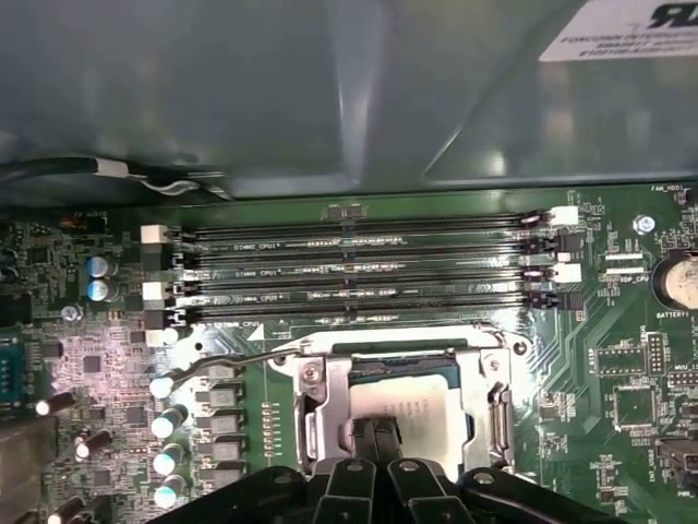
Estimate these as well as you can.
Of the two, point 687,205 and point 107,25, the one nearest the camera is point 107,25.
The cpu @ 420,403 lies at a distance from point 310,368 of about 4.4 cm.
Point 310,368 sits 16.6 cm from the camera.
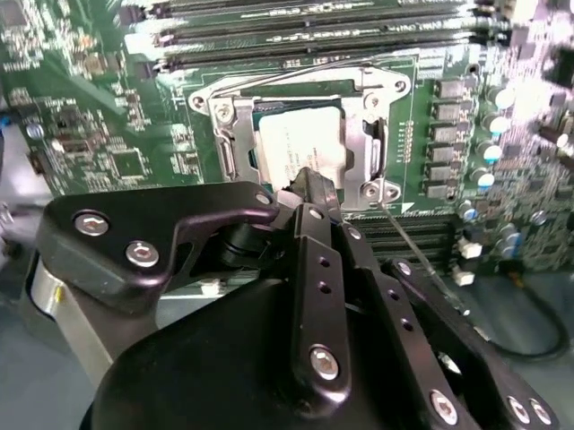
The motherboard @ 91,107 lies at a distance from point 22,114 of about 3.6 cm.
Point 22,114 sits 17.7 cm from the camera.
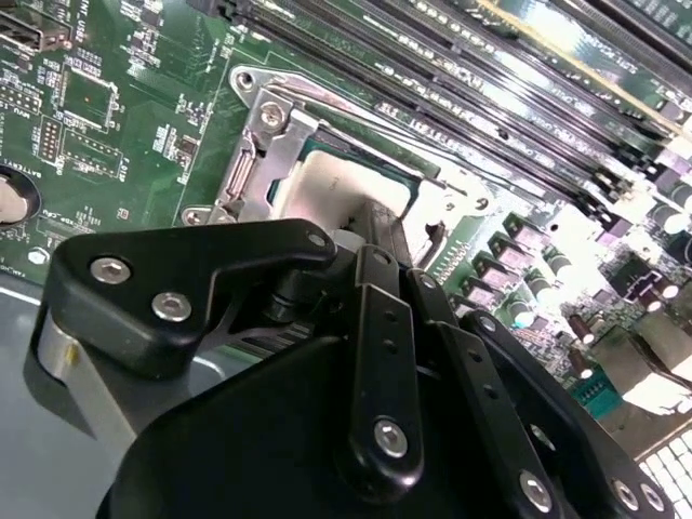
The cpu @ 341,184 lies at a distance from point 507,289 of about 8.7 cm.
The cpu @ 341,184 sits 15.0 cm from the camera.
